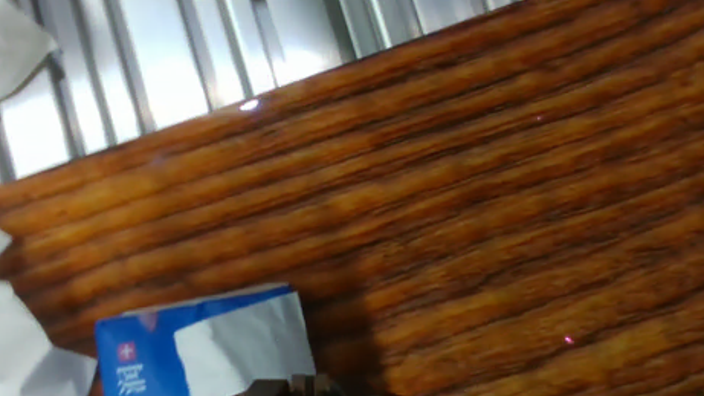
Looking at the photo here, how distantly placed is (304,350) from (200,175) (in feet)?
0.382

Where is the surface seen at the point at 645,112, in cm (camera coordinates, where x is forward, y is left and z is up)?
(38.9, -16.1, 4.7)

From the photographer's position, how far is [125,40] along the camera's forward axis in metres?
0.386

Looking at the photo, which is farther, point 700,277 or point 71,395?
point 700,277

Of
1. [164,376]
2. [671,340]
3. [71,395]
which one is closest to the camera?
[164,376]

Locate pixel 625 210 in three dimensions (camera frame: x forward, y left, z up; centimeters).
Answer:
(38.2, -14.8, -0.7)

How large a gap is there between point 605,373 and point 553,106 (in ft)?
0.478

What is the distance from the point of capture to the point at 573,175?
0.383 m

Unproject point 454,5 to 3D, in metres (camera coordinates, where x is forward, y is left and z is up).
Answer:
(0.395, -0.058, 0.109)

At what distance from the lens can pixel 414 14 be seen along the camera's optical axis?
1.289 feet

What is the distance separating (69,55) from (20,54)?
0.028m

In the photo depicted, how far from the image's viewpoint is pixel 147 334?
0.317m

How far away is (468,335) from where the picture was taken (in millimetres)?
370

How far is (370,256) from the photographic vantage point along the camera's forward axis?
1.226ft

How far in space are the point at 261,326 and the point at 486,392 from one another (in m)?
0.132

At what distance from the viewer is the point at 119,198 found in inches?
14.64

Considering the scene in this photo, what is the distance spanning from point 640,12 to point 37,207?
351 millimetres

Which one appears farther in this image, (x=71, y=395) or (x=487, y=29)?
(x=487, y=29)

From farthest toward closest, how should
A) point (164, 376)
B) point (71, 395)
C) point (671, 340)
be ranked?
point (671, 340) > point (71, 395) > point (164, 376)

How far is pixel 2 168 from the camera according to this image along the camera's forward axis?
1.223ft

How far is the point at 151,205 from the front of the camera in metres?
0.372
